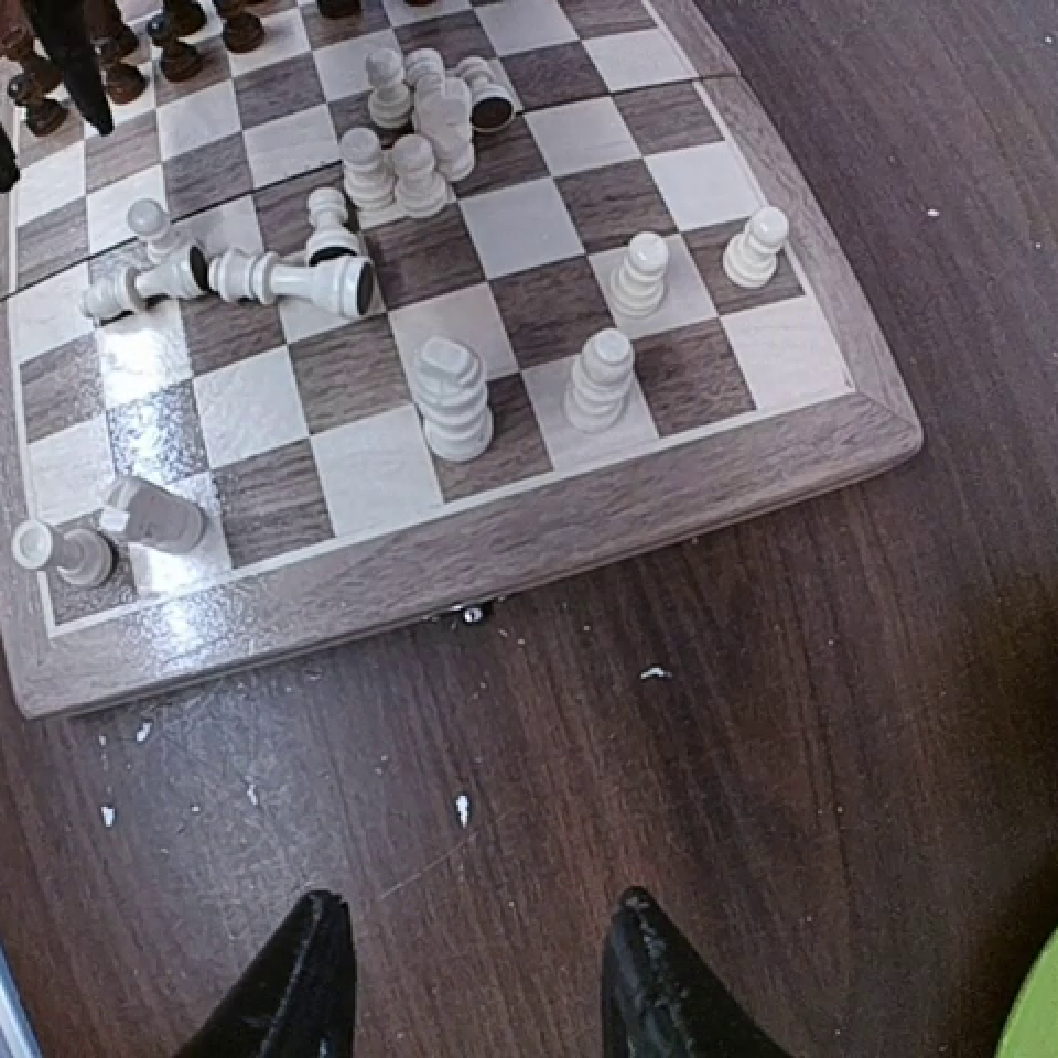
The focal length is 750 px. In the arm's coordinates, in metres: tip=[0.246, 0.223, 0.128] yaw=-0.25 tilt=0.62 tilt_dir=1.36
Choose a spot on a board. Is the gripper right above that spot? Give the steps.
Board: at (272, 413)
Spot straight below the gripper: (489, 796)
Gap right in the image ~ -0.058 m
Gap up in the image ~ 0.110 m
Image right, in the arm's axes = (cos(yaw), sin(yaw)) = (cos(-0.25), sin(-0.25)) = (0.969, -0.247)
Image up, in the arm's axes = (-sin(yaw), cos(yaw)) = (0.247, 0.969)
Move = gap right * image right + gap up * image up = -0.058 * (0.969, -0.247) + 0.110 * (0.247, 0.969) = (-0.029, 0.121) m
Target = tip + move = (0.246, 0.223) + (-0.029, 0.121) = (0.217, 0.344) m
Distance to move = sqrt((-0.029)**2 + 0.121**2) = 0.124 m
Lined up (within 0.02 m)? 0.124 >= 0.02, so no
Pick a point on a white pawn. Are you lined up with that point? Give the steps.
White pawn: at (752, 254)
Spot straight below the gripper: (489, 796)
Gap right in the image ~ 0.081 m
Gap up in the image ~ 0.149 m
Image right, in the arm's axes = (cos(yaw), sin(yaw)) = (cos(-0.25), sin(-0.25)) = (0.969, -0.247)
Image up, in the arm's axes = (-sin(yaw), cos(yaw)) = (0.247, 0.969)
Move = gap right * image right + gap up * image up = 0.081 * (0.969, -0.247) + 0.149 * (0.247, 0.969) = (0.115, 0.124) m
Target = tip + move = (0.246, 0.223) + (0.115, 0.124) = (0.361, 0.347) m
Distance to move = sqrt(0.115**2 + 0.124**2) = 0.169 m
Lined up (within 0.02 m)? 0.169 >= 0.02, so no
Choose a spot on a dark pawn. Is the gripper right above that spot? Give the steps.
Dark pawn: at (42, 111)
Spot straight below the gripper: (489, 796)
Gap right in the image ~ -0.164 m
Gap up in the image ~ 0.242 m
Image right, in the arm's axes = (cos(yaw), sin(yaw)) = (cos(-0.25), sin(-0.25)) = (0.969, -0.247)
Image up, in the arm's axes = (-sin(yaw), cos(yaw)) = (0.247, 0.969)
Move = gap right * image right + gap up * image up = -0.164 * (0.969, -0.247) + 0.242 * (0.247, 0.969) = (-0.099, 0.275) m
Target = tip + move = (0.246, 0.223) + (-0.099, 0.275) = (0.147, 0.498) m
Distance to move = sqrt((-0.099)**2 + 0.275**2) = 0.292 m
Lined up (within 0.02 m)? 0.292 >= 0.02, so no
